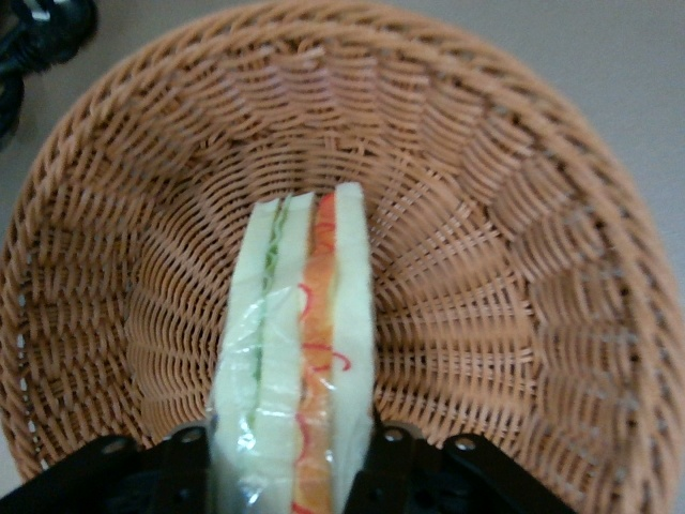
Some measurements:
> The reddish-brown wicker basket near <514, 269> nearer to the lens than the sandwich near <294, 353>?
No
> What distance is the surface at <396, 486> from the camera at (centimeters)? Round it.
9
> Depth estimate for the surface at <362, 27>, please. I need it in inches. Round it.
6
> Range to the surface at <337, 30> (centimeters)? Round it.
15
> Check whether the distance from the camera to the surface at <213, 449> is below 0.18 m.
Yes
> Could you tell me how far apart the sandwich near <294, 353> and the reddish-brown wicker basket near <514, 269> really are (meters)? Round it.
0.11
